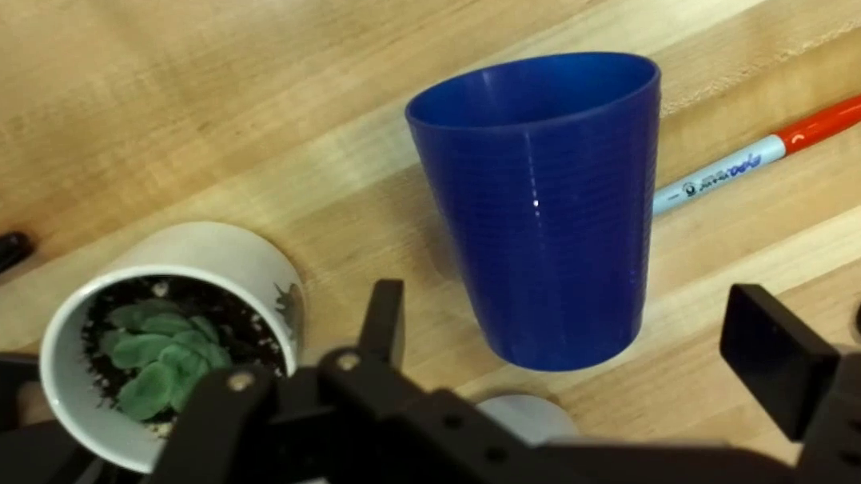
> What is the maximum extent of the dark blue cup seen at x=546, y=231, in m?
0.112m.
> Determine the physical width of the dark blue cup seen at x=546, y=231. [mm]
68mm.
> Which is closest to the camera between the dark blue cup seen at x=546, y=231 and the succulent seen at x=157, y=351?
The dark blue cup.
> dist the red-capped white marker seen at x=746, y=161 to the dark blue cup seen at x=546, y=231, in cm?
12.2cm.
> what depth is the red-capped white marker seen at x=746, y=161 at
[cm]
24.5cm.
